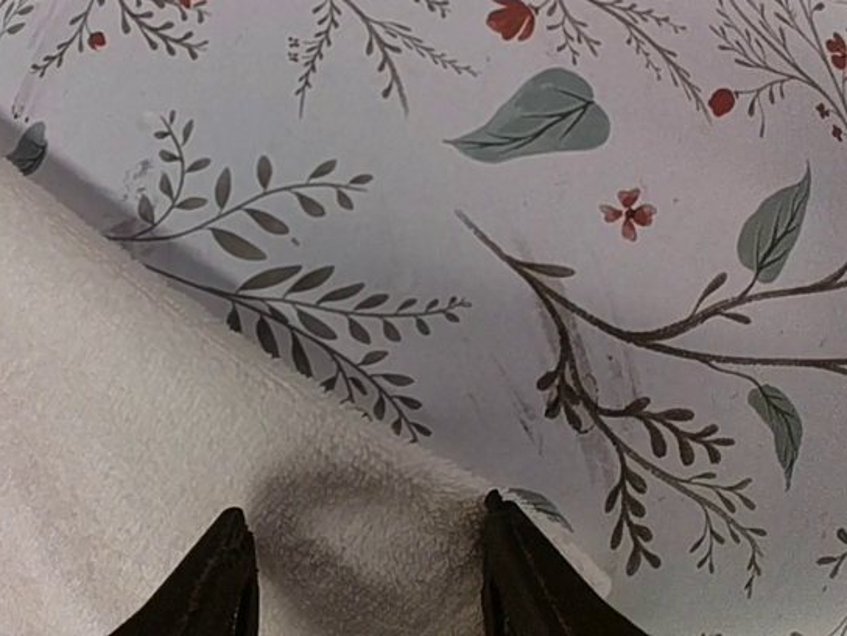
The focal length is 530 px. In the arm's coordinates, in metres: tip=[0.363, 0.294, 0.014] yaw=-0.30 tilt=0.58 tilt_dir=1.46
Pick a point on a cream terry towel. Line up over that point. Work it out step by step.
Cream terry towel: at (64, 418)
Spot straight below the gripper: (369, 530)
Error right in the image ≈ -0.067 m
Error up in the image ≈ 0.020 m
Image right, in the arm's axes = (cos(yaw), sin(yaw)) = (cos(-0.30), sin(-0.30)) = (0.955, -0.296)
Image up, in the arm's axes = (-sin(yaw), cos(yaw)) = (0.296, 0.955)
Move = error right × image right + error up × image up = -0.067 × (0.955, -0.296) + 0.020 × (0.296, 0.955) = (-0.058, 0.039) m
Goal = tip + move = (0.363, 0.294) + (-0.058, 0.039) = (0.305, 0.333) m
Length of the move = √((-0.058)² + 0.039²) = 0.070 m
Lined up already (within 0.02 m)? 0.070 ≥ 0.02, so no
